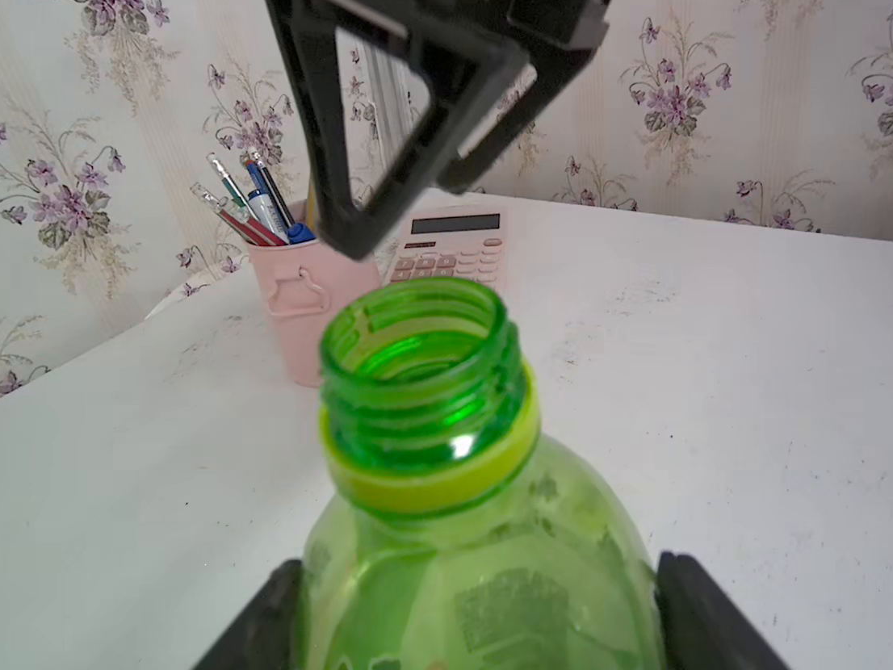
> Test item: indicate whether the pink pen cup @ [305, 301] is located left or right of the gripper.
Left.
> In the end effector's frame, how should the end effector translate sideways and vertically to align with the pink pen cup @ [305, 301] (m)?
0.134 m left; 0.104 m down.
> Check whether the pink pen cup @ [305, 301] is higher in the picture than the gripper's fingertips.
Yes.
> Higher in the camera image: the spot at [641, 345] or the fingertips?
The spot at [641, 345].
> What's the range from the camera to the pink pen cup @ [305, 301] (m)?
Approx. 0.392 m.
